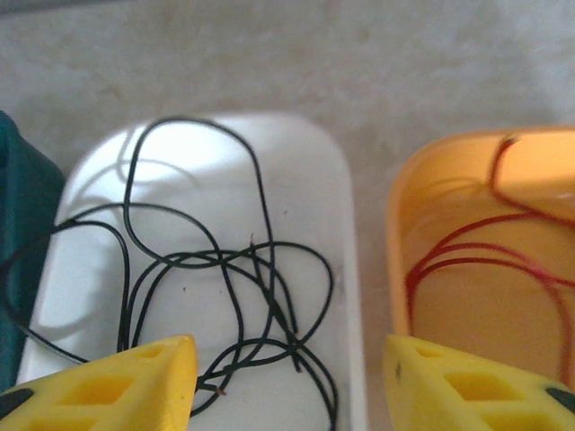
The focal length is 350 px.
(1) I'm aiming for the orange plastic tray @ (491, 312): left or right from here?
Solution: Right.
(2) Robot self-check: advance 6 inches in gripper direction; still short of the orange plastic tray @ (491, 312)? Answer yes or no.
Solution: No.
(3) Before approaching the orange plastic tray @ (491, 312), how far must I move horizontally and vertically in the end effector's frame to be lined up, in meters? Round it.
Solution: Right by 0.12 meters / down by 0.07 meters.
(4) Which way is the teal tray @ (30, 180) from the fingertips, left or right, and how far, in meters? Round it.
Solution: Left by 0.16 meters.
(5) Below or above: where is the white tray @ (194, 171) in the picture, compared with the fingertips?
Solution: Above.
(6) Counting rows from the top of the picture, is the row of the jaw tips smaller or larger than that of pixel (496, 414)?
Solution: Smaller.
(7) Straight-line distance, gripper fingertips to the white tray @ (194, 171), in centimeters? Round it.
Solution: 19 centimeters.
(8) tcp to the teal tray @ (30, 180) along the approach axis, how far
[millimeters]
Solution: 144 millimeters.
